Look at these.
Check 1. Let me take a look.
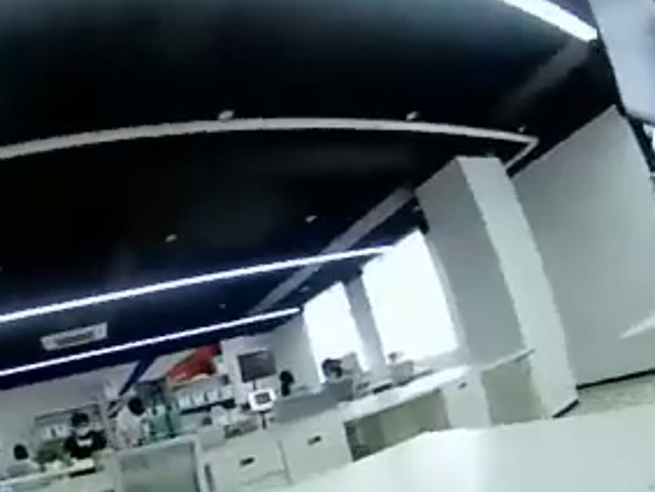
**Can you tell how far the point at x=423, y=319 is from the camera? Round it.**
Approx. 575 cm.

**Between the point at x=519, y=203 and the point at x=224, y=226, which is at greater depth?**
The point at x=519, y=203.

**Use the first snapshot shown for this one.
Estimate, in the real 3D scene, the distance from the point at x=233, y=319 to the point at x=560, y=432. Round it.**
Approx. 472 cm.

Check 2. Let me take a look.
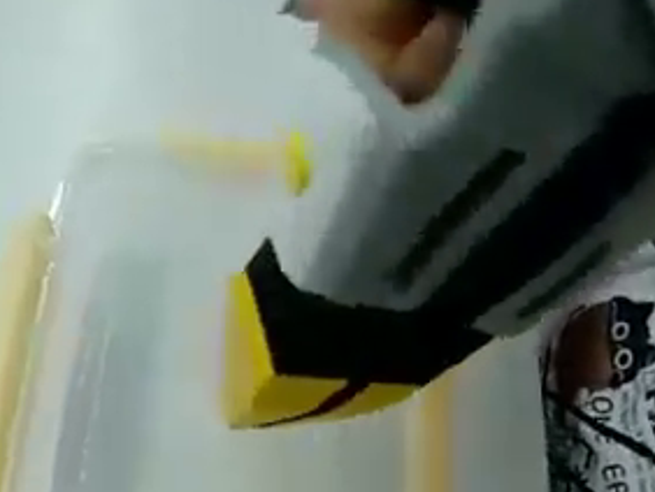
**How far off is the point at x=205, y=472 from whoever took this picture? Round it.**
Approx. 19 cm.

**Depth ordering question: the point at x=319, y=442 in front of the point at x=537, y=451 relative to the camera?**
Yes.

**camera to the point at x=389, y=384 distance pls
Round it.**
Approx. 11 cm.

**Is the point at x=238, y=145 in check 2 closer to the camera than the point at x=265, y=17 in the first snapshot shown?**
Yes.

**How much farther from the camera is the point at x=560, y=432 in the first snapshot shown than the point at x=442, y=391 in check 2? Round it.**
59 cm.

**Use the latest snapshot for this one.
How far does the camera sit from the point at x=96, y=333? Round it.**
Approx. 20 cm.

